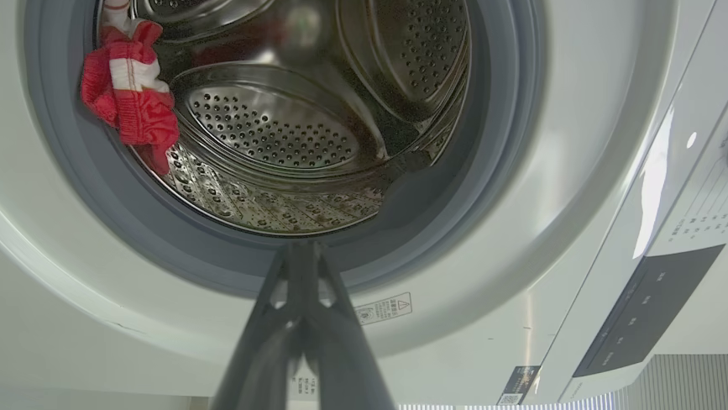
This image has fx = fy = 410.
The surface at (682, 107) and the surface at (485, 272): which is further from the camera?
the surface at (485, 272)
Next: the surface at (427, 352) or the surface at (452, 210), which is closer to the camera?
the surface at (452, 210)
Estimate the camera's range to the surface at (611, 206). Round it.
about 13 inches
What's the depth to the surface at (562, 83)? Round it.
about 11 inches
Depth of the surface at (595, 191) from the viewer? Round it.
about 12 inches
